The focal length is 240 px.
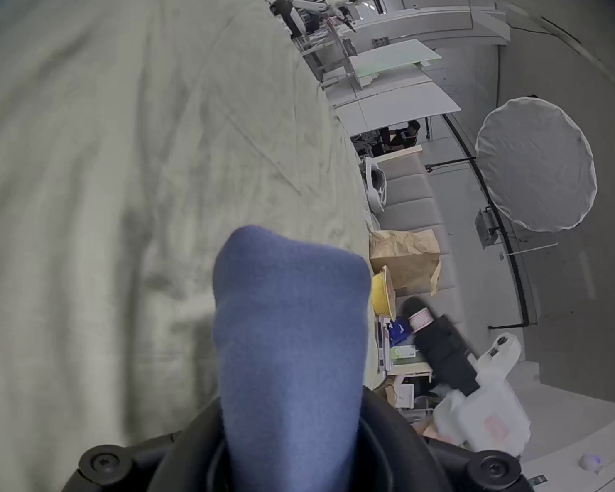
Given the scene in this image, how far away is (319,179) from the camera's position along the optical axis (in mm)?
466

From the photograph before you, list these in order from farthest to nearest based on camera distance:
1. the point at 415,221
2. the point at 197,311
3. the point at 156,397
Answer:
the point at 415,221 > the point at 197,311 > the point at 156,397

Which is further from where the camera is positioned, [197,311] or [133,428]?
[197,311]

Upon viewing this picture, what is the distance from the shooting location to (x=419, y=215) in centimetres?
110.0

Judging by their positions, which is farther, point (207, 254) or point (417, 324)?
point (417, 324)

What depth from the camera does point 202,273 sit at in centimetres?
15.2

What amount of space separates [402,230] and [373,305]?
1.799 ft

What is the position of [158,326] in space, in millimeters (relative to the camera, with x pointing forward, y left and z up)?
(109, 84, -43)

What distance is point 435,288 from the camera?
0.690m

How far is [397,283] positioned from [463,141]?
797.1 cm

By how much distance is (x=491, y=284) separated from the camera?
5.279 m

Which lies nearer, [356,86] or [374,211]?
[374,211]

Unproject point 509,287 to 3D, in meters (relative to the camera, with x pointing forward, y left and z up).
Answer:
(4.987, -5.689, -0.975)

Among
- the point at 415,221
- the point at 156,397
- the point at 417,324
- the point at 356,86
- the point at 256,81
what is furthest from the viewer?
the point at 356,86

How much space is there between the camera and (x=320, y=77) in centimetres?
391.8

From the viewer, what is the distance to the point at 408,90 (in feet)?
8.981

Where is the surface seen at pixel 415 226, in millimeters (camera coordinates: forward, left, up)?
(1088, -532, 106)

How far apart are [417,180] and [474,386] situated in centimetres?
119.6

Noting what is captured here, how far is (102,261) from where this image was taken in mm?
88

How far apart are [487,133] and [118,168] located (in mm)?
1669

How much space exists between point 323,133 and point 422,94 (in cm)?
305.1

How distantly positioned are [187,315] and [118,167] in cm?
10.1

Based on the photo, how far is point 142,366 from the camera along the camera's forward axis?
9.2 cm
